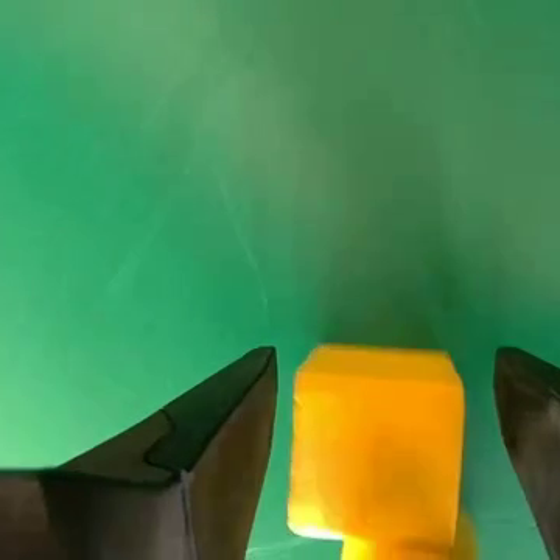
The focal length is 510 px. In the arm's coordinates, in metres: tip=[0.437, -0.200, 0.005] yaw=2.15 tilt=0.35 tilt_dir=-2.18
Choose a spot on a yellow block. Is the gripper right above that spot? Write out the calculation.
Yellow block: pixel (375, 441)
Spot straight below the gripper: (392, 372)
Offset right in the picture ~ -0.002 m
Offset up in the picture ~ -0.006 m
Picture right, in the arm's axes = (cos(yaw), sin(yaw)) = (cos(2.15), sin(2.15)) = (-0.547, 0.837)
Picture up, in the arm's axes = (-sin(yaw), cos(yaw)) = (-0.837, -0.547)
Move = offset right * picture right + offset up * picture up = -0.002 * (-0.547, 0.837) + (-0.006) * (-0.837, -0.547) = (0.006, 0.002) m
Target = tip + move = (0.437, -0.200) + (0.006, 0.002) = (0.443, -0.198) m
Distance to move = sqrt(0.006**2 + 0.002**2) = 0.006 m
Lined up (within 0.02 m)? 0.006 < 0.02, so yes
